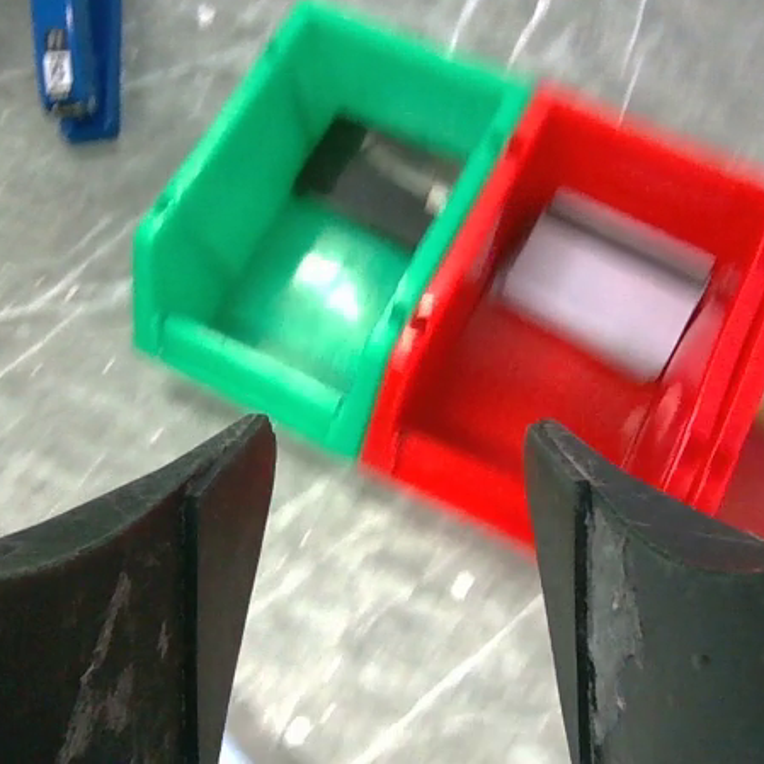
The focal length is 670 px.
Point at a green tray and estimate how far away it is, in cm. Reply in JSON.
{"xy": [269, 296], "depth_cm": 35.0}
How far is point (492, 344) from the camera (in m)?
0.334
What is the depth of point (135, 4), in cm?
41.5
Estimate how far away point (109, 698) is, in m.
0.073
